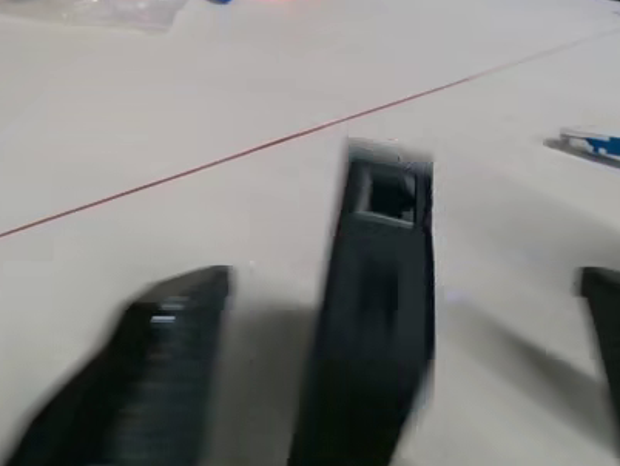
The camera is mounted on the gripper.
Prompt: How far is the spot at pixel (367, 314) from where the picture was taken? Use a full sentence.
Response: The spot at pixel (367, 314) has a depth from the camera of 80 mm.

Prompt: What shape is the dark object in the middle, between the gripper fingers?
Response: Long, narrow and boxy

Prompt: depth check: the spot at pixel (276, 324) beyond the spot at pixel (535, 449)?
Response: yes

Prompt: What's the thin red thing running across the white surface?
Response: It's a thin red line crossing the white surface.

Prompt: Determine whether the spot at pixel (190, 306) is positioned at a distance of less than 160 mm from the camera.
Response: yes

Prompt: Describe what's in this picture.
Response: A wrist camera view of a white surface with a red line across it, a long black object with a squarish opening at its end between two dark gripper fingers, and a blue and white item off to the right.

